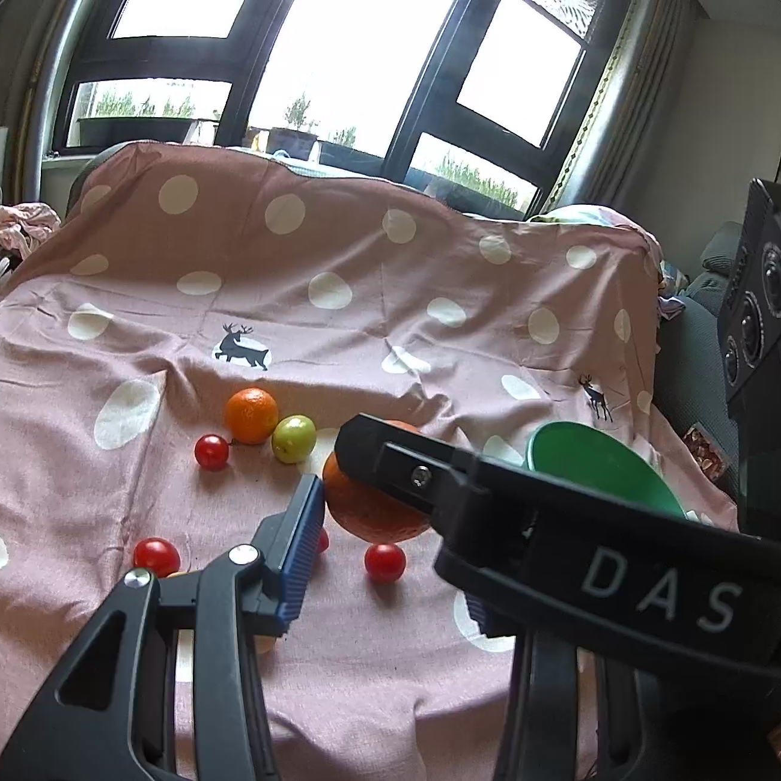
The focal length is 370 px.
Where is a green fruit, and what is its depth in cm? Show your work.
Position in the image: (292, 440)
Edge pixels: (294, 415), (294, 463)
Span in pixels = 463 − 415 = 48 px
Physical span ≈ 3.8 cm
Depth = focal length × physical span ÷ span in pixels = 370 × 3.8 ÷ 48 = 29.3 cm
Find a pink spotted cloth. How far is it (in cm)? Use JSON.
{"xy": [92, 386], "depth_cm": 24.7}
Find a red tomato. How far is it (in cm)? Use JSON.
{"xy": [155, 554], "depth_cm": 16.4}
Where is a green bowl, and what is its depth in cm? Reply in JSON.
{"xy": [580, 454], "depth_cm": 34.4}
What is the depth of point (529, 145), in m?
1.120
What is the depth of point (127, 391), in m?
0.245
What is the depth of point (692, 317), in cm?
69.6
